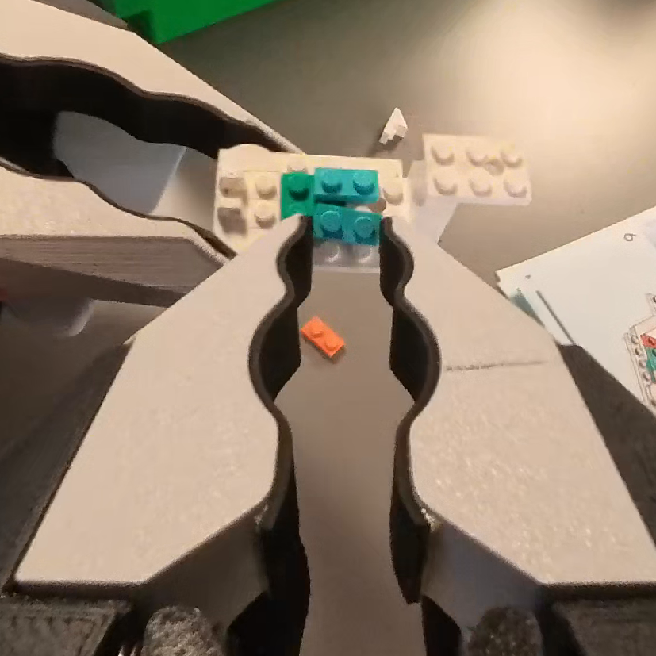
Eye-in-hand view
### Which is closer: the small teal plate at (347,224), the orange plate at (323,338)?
the small teal plate

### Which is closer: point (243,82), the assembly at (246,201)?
the assembly at (246,201)

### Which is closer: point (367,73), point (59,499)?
point (59,499)

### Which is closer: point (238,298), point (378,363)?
point (238,298)

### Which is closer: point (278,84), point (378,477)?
point (378,477)

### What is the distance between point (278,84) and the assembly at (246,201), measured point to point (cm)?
about 16.4 cm

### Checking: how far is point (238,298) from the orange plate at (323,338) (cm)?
about 14.7 cm

